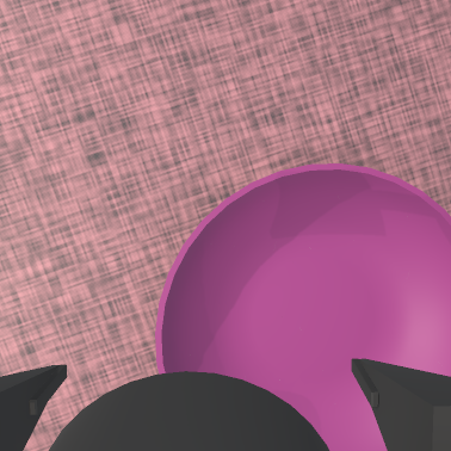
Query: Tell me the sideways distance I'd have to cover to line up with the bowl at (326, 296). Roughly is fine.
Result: Probably 6 centimetres to the right.
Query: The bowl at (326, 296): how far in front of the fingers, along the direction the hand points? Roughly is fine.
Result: I'd say 11 centimetres.
